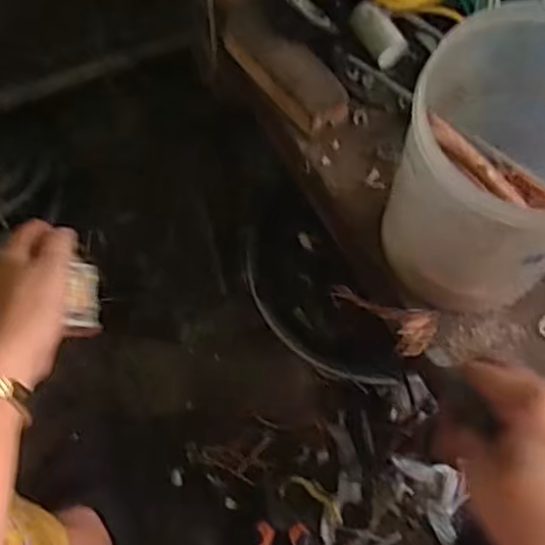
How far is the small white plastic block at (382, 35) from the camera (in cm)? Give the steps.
Endpoints: (356, 4), (398, 63)
Actual size ~ 6.2 cm
Apparent size = sqrt((398 - 356)**2 + (63 - 4)**2) = 72 px
Focal length ~ 670 px
Distance = focal length * actual size / apparent size = 670 * 6.2 / 72 = 57.7 cm
